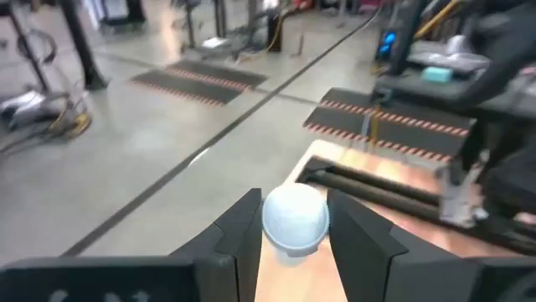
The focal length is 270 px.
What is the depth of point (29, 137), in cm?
223.0
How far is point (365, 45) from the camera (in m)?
4.817
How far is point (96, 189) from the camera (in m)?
1.779
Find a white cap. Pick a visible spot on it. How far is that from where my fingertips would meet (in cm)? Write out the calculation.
Where the fingertips would meet: pixel (295, 201), depth ≈ 11.0 cm
White cap: pixel (295, 206), depth ≈ 10.3 cm
Ahead = object depth - fingertip depth = 10.3 - 11.0 = -0.7 cm
Right of the fingertips ≈ -0.1 cm
Down from the fingertips ≈ 0.1 cm
Total distance = sqrt(ahead^2 + right^2 + down^2) = sqrt((-0.7)^2 + (-0.1)^2 + 0.1^2) = 0.7 cm
